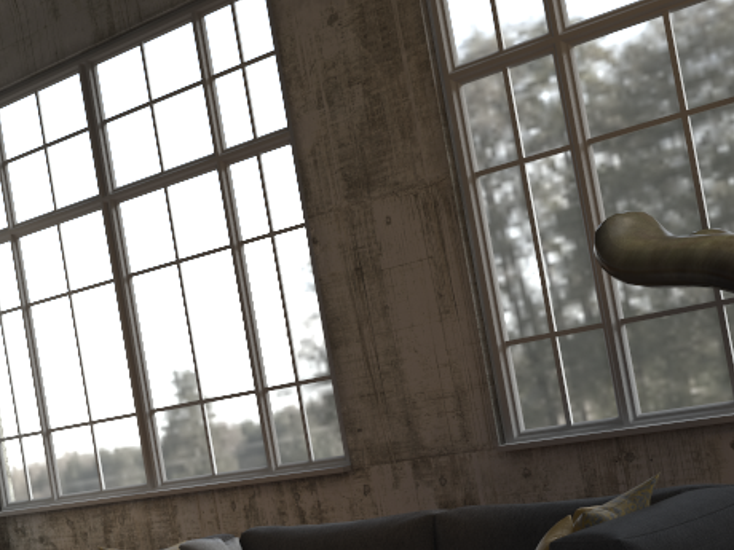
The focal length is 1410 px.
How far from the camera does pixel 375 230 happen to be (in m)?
9.10

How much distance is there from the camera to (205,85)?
9.98m

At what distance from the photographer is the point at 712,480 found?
784cm

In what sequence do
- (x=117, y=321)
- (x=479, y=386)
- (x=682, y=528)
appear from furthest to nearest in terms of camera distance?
(x=117, y=321), (x=479, y=386), (x=682, y=528)

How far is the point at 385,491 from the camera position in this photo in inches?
359

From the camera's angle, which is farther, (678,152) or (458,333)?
(458,333)

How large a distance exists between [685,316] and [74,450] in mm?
5168

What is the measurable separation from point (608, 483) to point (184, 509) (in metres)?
3.40

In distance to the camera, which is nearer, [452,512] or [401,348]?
[452,512]

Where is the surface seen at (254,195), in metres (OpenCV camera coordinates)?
(-0.78, -0.55, 9.79)

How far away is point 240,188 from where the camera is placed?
389 inches

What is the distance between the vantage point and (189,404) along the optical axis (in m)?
10.2

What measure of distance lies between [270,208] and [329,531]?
148 inches

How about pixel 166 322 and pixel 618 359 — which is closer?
pixel 618 359

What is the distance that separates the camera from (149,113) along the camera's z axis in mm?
10373

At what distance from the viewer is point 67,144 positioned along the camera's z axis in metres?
10.9

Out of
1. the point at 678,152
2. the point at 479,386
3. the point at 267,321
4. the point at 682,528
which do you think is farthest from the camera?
the point at 267,321

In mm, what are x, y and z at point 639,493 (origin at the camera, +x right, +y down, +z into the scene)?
(957, 778, 5127)

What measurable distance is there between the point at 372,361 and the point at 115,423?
8.43 feet

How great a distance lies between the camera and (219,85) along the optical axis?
995 centimetres

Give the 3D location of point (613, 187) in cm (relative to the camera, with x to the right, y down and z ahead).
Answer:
(137, -48, 822)

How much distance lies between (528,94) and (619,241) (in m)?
7.20

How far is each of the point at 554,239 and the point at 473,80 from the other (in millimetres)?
1105
